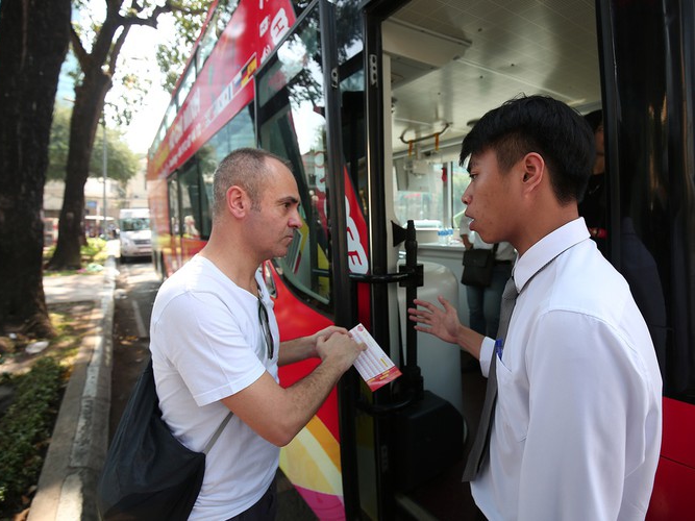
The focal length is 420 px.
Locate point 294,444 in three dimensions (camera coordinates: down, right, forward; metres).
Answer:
(0.97, -0.28, 2.25)

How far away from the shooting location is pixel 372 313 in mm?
1621

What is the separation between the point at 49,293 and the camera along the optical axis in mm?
9127

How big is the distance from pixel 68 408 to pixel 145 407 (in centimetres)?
304

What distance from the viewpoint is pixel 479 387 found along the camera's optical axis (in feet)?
10.6

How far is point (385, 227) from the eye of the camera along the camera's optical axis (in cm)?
162

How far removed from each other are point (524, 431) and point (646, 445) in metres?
0.21

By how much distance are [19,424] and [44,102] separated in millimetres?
4096

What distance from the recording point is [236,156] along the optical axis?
128cm

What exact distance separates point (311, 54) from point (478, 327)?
251 cm

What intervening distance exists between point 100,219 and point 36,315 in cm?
5085

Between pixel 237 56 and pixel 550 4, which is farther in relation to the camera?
pixel 237 56

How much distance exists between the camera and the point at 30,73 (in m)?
5.30

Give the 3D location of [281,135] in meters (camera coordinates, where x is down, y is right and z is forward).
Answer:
(-0.64, -0.33, 2.18)

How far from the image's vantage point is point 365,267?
162 cm

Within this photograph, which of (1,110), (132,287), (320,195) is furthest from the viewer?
(132,287)

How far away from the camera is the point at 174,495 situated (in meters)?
1.10

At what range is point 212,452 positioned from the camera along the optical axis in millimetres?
1167

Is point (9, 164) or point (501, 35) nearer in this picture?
point (501, 35)

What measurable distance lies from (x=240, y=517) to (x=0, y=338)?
555 centimetres

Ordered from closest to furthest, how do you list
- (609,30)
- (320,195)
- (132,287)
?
1. (609,30)
2. (320,195)
3. (132,287)

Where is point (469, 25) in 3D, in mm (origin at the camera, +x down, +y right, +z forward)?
(-1236, 644, 2203)

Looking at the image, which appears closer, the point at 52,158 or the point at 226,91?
the point at 226,91
